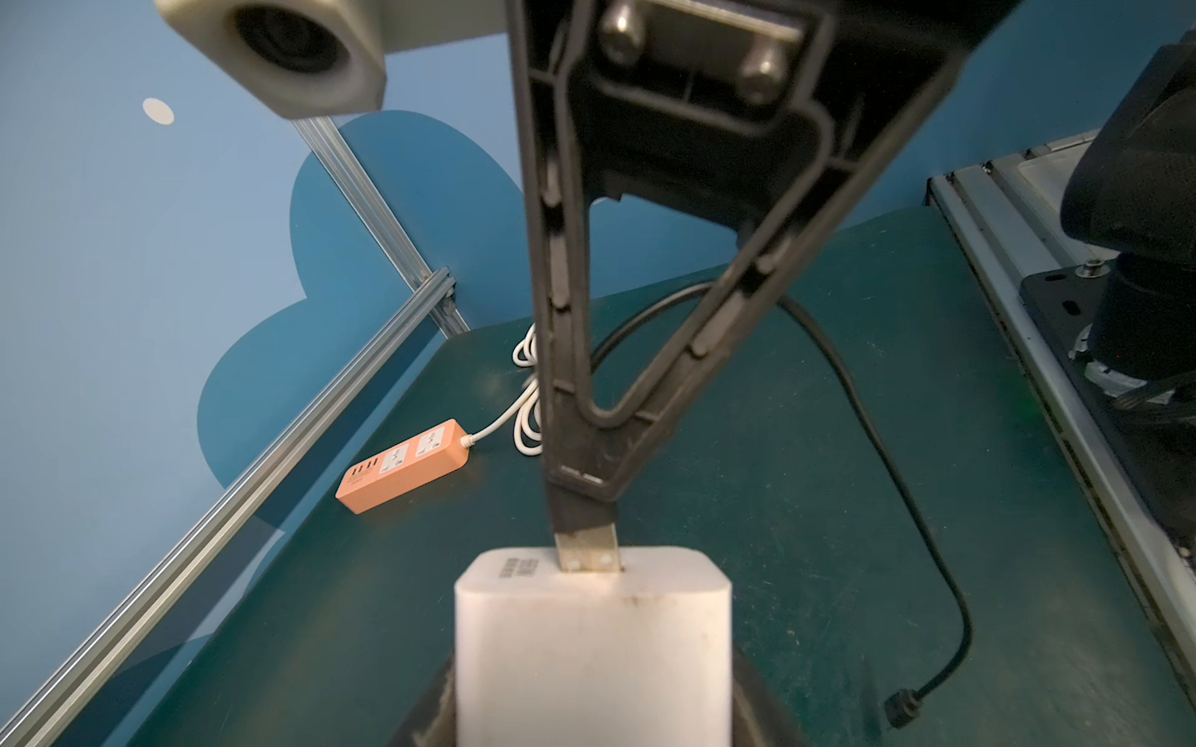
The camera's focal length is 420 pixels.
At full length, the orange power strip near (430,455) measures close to 15 cm.
